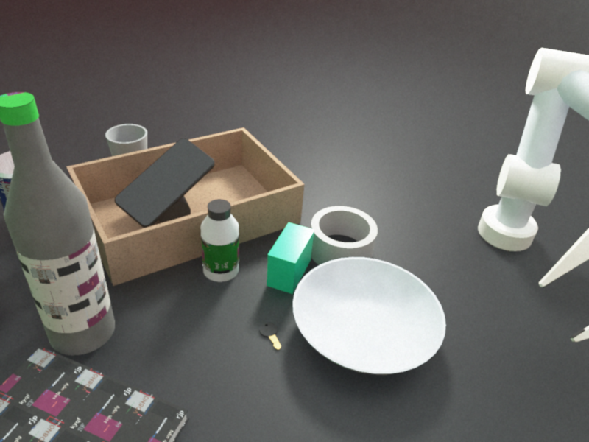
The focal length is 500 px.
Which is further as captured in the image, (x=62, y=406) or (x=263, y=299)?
(x=263, y=299)

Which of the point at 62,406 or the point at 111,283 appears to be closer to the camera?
the point at 62,406

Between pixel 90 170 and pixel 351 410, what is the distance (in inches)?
20.59

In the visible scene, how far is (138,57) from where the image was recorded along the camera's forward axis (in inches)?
51.65

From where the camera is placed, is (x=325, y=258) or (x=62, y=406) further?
(x=325, y=258)

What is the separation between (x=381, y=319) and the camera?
0.652m

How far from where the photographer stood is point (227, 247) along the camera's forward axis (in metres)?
0.657

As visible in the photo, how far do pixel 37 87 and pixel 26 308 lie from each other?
2.276ft

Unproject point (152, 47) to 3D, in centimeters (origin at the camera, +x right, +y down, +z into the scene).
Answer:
(-39.1, -47.8, 137.8)

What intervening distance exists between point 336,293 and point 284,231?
111 millimetres

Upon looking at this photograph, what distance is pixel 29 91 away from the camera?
111.2 cm

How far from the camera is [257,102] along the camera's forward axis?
1.147 meters

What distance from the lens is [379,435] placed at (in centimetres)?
53.0

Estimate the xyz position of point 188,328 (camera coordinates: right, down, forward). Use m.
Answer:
(-0.132, 0.135, 0.623)

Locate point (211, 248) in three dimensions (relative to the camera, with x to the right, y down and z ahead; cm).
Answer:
(-10.9, 3.6, 65.5)

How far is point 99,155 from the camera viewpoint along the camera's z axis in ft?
3.037

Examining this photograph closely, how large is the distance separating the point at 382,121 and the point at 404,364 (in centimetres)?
66.3

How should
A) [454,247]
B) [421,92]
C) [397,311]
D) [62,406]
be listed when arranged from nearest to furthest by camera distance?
[62,406] → [397,311] → [454,247] → [421,92]

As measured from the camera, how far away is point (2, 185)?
677 millimetres

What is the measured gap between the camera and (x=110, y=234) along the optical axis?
748 mm

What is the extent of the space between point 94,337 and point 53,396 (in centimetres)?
7.8

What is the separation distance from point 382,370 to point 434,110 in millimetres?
782

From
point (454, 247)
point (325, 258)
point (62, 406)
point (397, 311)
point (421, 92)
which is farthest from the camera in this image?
point (421, 92)
